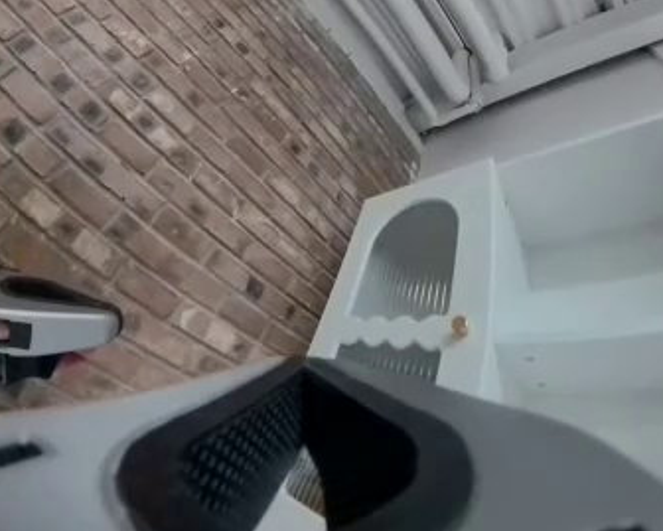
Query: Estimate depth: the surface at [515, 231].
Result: 52.4 cm
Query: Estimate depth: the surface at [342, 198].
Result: 80.6 cm
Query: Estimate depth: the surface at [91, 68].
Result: 36.2 cm
